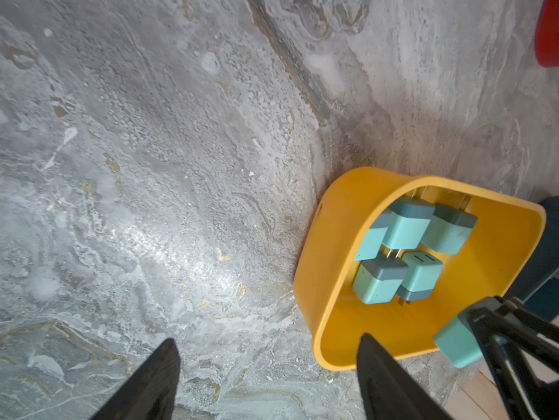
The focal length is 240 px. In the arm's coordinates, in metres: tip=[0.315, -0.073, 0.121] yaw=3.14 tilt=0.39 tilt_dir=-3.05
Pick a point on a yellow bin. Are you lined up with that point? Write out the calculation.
Yellow bin: at (480, 272)
Spot straight below the gripper: (215, 220)
Error right in the picture ≈ 0.281 m
Error up in the picture ≈ -0.093 m
Picture right, in the arm's axes = (cos(yaw), sin(yaw)) = (cos(3.14), sin(3.14)) = (-1.000, 0.002)
Picture up, in the arm's axes = (-sin(yaw), cos(yaw)) = (-0.002, -1.000)
Move = error right * picture right + error up * picture up = 0.281 * (-1.000, 0.002) + (-0.093) * (-0.002, -1.000) = (-0.281, 0.094) m
Target = tip + move = (0.315, -0.073) + (-0.281, 0.094) = (0.034, 0.021) m
Length of the move = sqrt((-0.281)^2 + 0.094^2) = 0.296 m
Lined up (within 0.02 m)? 0.296 >= 0.02, so no
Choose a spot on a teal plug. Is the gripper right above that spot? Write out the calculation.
Teal plug: at (424, 267)
Spot straight below the gripper: (215, 220)
Error right in the picture ≈ 0.207 m
Error up in the picture ≈ -0.077 m
Picture right, in the arm's axes = (cos(yaw), sin(yaw)) = (cos(3.14), sin(3.14)) = (-1.000, 0.002)
Picture up, in the arm's axes = (-sin(yaw), cos(yaw)) = (-0.002, -1.000)
Move = error right * picture right + error up * picture up = 0.207 * (-1.000, 0.002) + (-0.077) * (-0.002, -1.000) = (-0.207, 0.077) m
Target = tip + move = (0.315, -0.073) + (-0.207, 0.077) = (0.108, 0.004) m
Length of the move = sqrt((-0.207)^2 + 0.077^2) = 0.221 m
Lined up (within 0.02 m)? 0.221 >= 0.02, so no
